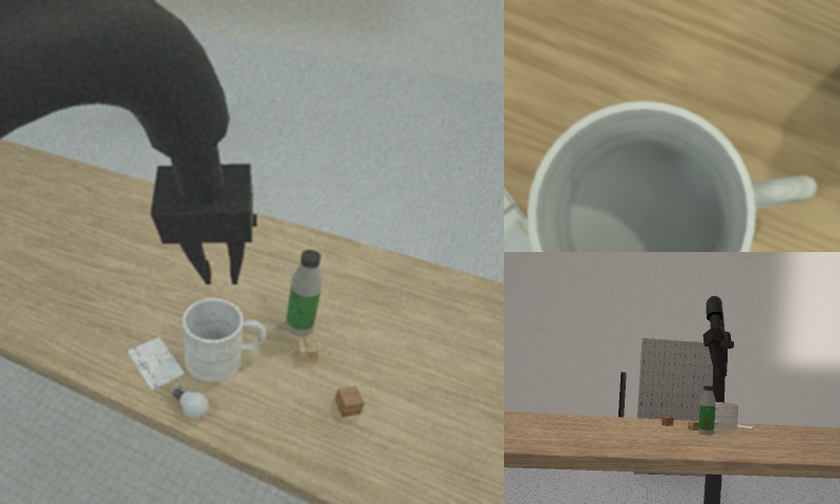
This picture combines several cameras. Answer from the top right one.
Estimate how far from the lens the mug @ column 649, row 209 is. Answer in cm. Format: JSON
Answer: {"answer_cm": 28.5}
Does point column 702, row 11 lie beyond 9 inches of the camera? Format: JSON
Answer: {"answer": true}
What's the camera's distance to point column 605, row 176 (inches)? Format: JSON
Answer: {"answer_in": 11.3}
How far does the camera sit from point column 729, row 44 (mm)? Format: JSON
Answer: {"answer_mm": 311}
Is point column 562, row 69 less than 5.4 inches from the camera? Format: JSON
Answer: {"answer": false}
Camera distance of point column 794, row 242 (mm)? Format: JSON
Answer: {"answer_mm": 287}
